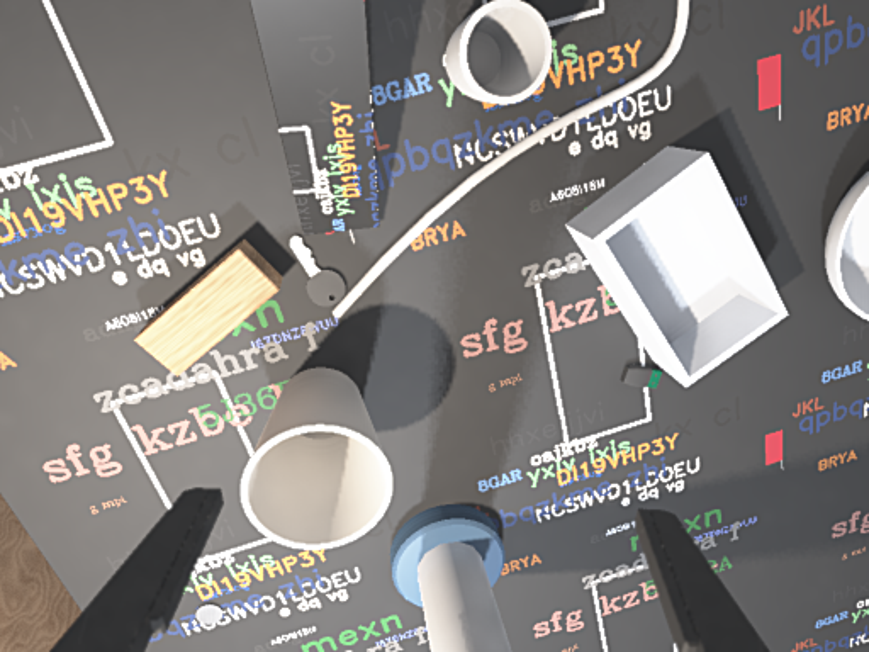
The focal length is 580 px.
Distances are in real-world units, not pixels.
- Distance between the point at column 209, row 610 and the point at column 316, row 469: 17.2 centimeters
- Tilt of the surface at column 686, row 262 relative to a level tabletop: 0°
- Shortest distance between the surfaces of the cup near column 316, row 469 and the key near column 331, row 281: 4.4 centimeters
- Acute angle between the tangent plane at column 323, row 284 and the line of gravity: 90°
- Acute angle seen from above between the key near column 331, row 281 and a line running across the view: 54°
